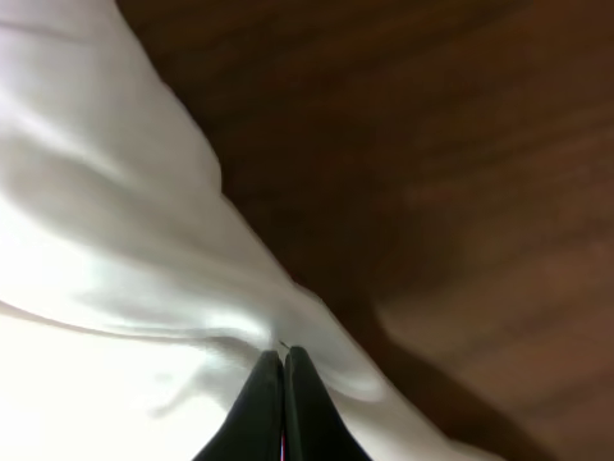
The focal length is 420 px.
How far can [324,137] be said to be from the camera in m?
0.089

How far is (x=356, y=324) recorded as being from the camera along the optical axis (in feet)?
0.345

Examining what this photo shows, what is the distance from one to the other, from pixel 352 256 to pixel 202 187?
0.038 metres

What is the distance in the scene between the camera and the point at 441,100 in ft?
0.284

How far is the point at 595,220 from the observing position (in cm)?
9.5

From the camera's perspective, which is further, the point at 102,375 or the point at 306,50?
the point at 102,375

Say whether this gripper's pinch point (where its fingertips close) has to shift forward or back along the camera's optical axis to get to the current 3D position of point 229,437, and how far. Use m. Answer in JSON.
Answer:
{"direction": "back", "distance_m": 0.037}

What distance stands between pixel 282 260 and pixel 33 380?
2.94 inches

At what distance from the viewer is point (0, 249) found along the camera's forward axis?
0.092 m

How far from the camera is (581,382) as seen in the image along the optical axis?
0.363ft

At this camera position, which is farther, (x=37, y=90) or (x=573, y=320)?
(x=573, y=320)

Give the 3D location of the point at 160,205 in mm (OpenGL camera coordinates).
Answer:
(-33, 6, -90)

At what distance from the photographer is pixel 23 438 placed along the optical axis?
113mm

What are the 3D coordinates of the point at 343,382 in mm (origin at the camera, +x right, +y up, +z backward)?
(9, -38, -105)

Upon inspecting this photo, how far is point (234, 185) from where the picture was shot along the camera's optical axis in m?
0.093

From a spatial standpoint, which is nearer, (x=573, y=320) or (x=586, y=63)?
(x=586, y=63)

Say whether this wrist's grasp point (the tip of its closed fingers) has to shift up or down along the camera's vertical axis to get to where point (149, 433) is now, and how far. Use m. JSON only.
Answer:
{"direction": "down", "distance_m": 0.020}

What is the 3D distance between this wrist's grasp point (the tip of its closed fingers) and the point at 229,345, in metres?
0.015

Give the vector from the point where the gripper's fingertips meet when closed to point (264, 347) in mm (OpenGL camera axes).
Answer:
(-5, 6, -4)

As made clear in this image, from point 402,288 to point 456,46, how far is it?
0.177 feet

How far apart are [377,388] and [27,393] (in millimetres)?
94

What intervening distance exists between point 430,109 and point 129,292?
3.06 inches

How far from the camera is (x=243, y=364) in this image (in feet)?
0.329

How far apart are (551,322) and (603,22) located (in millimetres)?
66

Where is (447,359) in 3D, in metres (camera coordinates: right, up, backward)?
(0.036, -0.033, -0.109)
